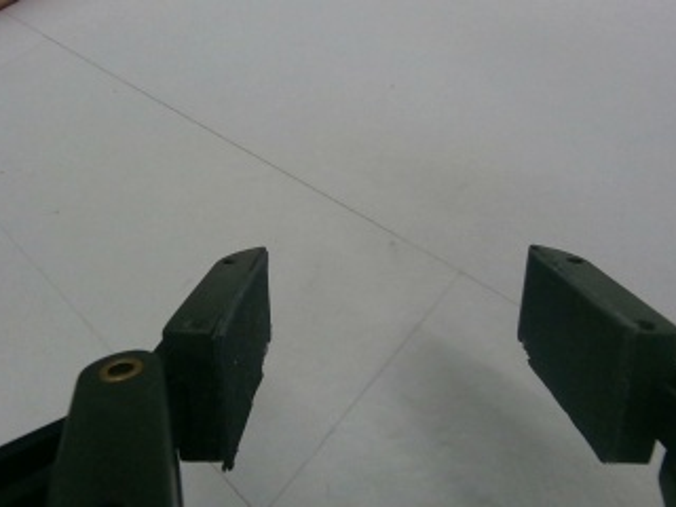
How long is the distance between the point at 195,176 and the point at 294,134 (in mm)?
47

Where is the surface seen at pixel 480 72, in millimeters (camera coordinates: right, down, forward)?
(66, -84, 210)

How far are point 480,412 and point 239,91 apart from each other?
18.7 centimetres

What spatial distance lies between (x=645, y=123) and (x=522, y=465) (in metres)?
0.141

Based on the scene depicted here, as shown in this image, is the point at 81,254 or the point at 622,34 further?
the point at 622,34

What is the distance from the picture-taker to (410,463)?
0.401ft

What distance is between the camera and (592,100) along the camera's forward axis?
187 mm

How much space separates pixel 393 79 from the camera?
0.218m

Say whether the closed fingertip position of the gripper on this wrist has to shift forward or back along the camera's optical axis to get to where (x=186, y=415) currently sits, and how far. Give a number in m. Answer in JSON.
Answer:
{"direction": "back", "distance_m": 0.040}

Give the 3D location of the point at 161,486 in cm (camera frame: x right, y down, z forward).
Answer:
(-1.8, 2.4, 4.8)

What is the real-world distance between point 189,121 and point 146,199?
0.049m

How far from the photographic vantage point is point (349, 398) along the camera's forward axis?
0.135 meters

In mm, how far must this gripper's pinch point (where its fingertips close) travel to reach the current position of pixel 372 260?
49

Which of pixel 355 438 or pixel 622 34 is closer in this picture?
pixel 355 438

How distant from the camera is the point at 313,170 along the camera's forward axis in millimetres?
192

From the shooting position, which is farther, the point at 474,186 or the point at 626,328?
the point at 474,186

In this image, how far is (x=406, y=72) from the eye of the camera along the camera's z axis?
219 mm

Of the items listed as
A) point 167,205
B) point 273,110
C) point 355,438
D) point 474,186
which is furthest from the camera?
point 273,110

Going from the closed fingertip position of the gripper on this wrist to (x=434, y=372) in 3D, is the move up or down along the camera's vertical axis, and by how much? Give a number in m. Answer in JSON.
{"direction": "down", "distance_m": 0.029}

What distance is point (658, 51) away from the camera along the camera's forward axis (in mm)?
198

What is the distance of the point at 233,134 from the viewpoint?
21.4 cm

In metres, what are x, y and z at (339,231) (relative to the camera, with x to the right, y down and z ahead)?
(0.001, -0.008, 0.172)

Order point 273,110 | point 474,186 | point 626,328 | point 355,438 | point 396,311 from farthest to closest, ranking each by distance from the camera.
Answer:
point 273,110, point 474,186, point 396,311, point 355,438, point 626,328

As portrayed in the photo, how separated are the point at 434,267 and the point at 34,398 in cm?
14.0

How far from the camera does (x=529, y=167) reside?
0.173m

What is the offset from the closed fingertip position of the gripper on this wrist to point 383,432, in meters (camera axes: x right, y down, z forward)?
(0.000, 0.044, 0.016)

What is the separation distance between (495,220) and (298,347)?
0.081 m
